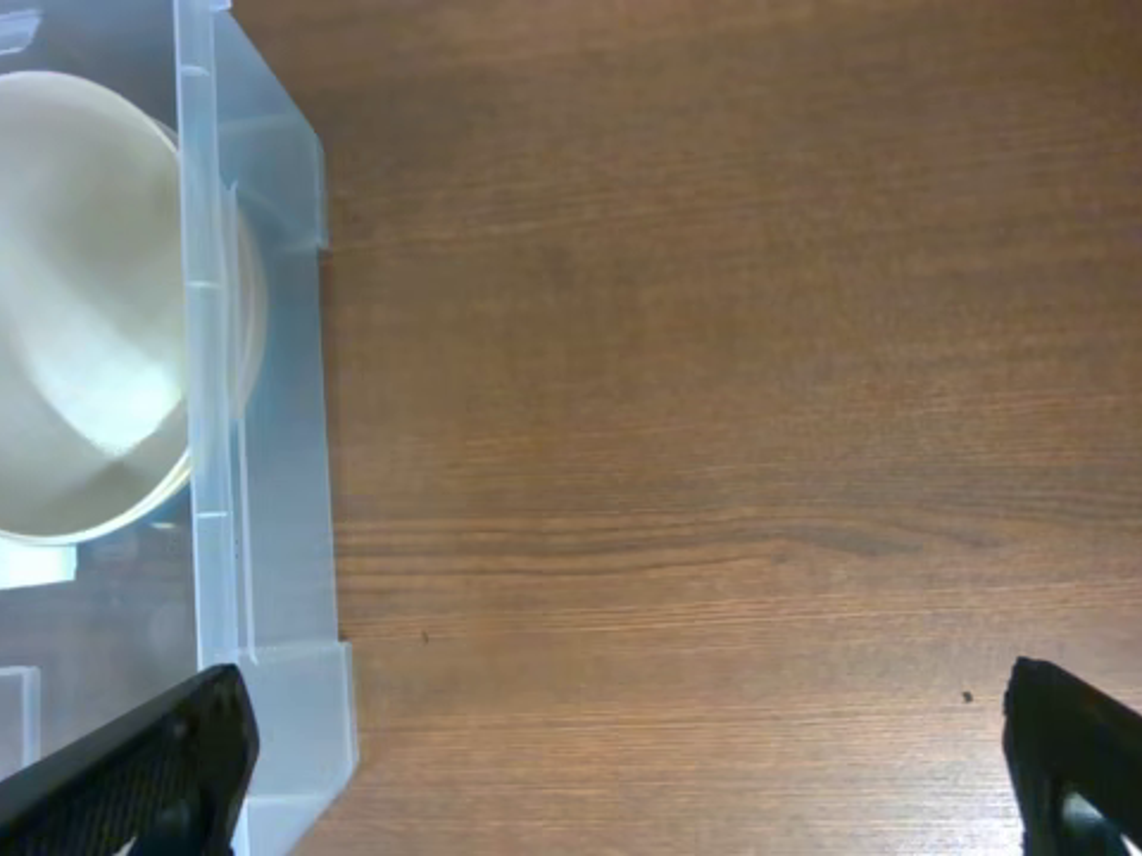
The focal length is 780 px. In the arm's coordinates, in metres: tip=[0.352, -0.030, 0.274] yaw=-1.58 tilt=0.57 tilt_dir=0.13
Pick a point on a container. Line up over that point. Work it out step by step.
Container: at (24, 640)
Where the gripper would land: (663, 576)
Gap right in the image: about -0.334 m
Gap up in the image: about -0.039 m
Image right, in the arm's axes = (cos(yaw), sin(yaw)) = (cos(-1.58), sin(-1.58)) = (-0.009, -1.000)
Image up, in the arm's axes = (-sin(yaw), cos(yaw)) = (1.000, -0.009)
Move = gap right * image right + gap up * image up = -0.334 * (-0.009, -1.000) + (-0.039) * (1.000, -0.009) = (-0.036, 0.334) m
New position = tip + move = (0.352, -0.030) + (-0.036, 0.334) = (0.316, 0.304) m
Length of the move = sqrt((-0.036)^2 + 0.334^2) = 0.336 m
Lined up before the move (within 0.02 m)? 0.336 >= 0.02, so no
